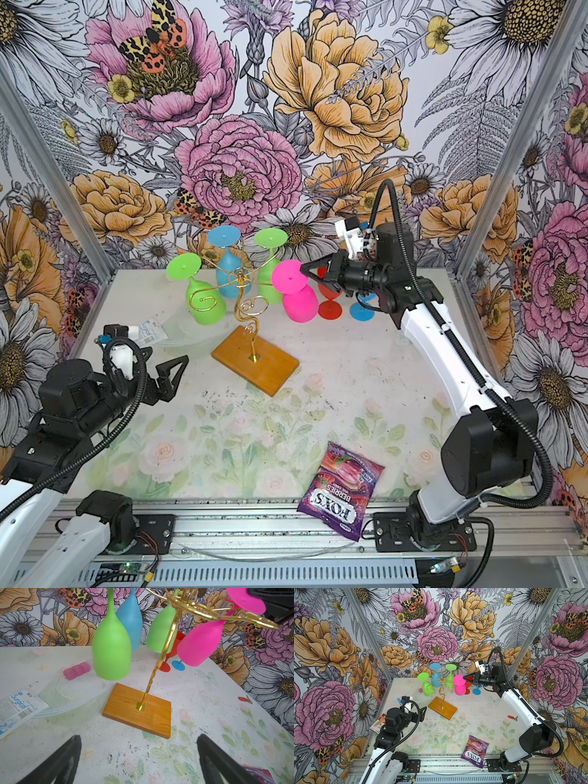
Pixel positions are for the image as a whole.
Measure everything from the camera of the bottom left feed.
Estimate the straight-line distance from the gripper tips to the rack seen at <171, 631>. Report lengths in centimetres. 19.4
